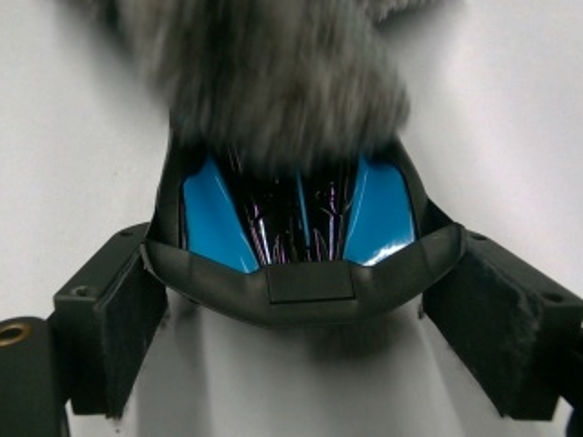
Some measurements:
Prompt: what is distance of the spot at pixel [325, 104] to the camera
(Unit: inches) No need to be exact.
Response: 3 in

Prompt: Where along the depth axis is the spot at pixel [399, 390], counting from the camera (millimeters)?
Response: 103 mm

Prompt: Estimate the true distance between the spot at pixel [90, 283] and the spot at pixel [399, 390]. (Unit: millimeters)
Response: 80 mm

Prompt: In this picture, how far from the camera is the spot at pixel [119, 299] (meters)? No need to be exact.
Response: 0.07 m

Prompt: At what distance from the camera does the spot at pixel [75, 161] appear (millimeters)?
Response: 125 mm

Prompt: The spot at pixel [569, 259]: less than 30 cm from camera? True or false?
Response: true

